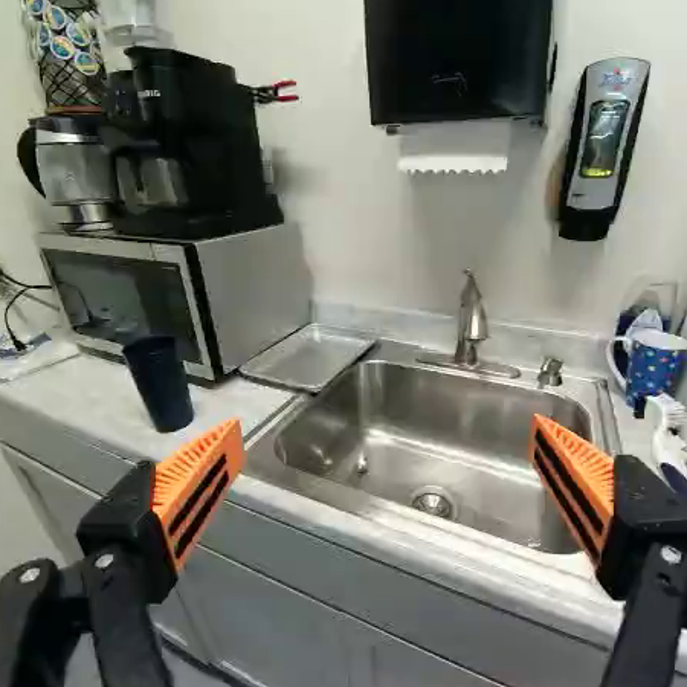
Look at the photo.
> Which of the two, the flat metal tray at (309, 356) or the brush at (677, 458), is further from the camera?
flat metal tray
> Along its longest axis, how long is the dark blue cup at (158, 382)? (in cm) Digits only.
17.4
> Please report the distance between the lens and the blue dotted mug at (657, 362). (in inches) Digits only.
25.4
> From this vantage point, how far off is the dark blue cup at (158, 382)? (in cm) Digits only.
61.2
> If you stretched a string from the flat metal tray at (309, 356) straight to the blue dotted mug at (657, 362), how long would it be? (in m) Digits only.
0.716
